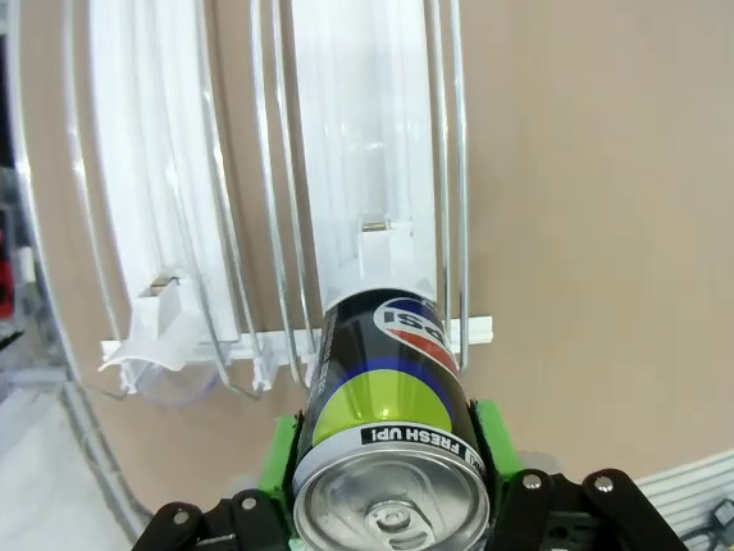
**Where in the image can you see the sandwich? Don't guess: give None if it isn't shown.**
None

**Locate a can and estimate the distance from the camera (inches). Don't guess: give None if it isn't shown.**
(388, 396), 4.8 inches

